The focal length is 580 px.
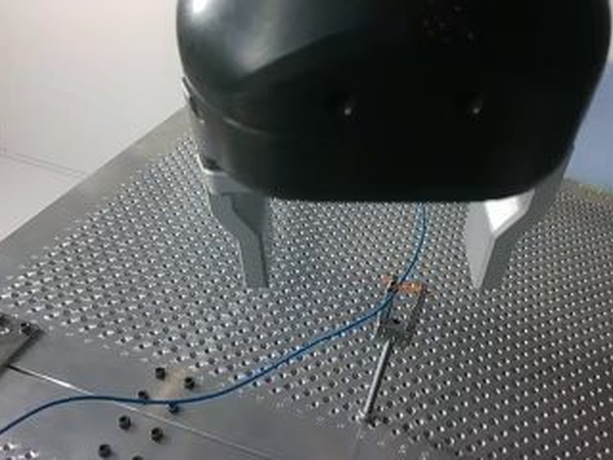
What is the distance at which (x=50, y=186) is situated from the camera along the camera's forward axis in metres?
1.960

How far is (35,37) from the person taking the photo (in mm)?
1770

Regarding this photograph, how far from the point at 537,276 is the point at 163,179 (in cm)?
53.2

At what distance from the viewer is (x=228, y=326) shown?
2.031 feet

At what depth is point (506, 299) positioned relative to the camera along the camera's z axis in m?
0.717

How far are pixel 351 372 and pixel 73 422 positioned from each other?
0.853ft

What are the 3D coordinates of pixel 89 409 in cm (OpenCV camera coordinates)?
(-19.0, 15.7, 51.5)

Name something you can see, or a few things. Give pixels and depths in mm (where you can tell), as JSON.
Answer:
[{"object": "clip", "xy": [399, 317], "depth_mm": 480}, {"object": "cable", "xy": [305, 347]}]

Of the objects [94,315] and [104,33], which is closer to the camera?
[94,315]

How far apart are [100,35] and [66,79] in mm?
212

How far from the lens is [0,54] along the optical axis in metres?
1.843

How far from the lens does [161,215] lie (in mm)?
766

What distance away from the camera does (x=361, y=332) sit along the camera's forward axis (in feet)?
2.090

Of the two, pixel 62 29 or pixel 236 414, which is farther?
pixel 62 29

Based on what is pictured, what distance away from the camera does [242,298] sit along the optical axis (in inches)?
25.94

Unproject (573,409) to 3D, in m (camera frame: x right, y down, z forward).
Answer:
(0.275, 0.184, 0.586)

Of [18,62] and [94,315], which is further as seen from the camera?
[18,62]

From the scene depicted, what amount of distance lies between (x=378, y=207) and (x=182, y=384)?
1.369ft
